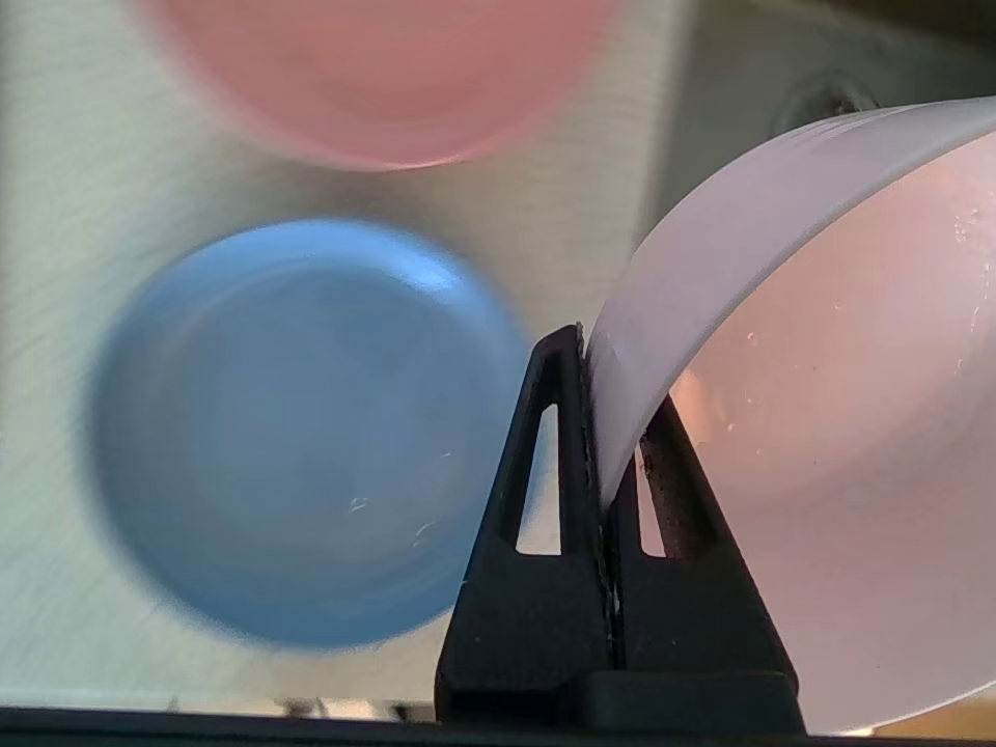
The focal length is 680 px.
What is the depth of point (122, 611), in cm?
32.2
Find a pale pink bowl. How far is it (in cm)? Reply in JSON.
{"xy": [369, 84], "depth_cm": 29.5}
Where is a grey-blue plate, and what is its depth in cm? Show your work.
Location: (304, 395)
Edges: (235, 629), (356, 222)
Span in the image = sqrt((356 - 235)^2 + (629 - 222)^2) = 425 px
Real span: about 19.2 cm
Depth = focal length * real span / span in the image = 680 * 19.2 / 425 = 30.7 cm
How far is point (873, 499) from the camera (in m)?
0.178
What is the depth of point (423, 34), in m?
0.297
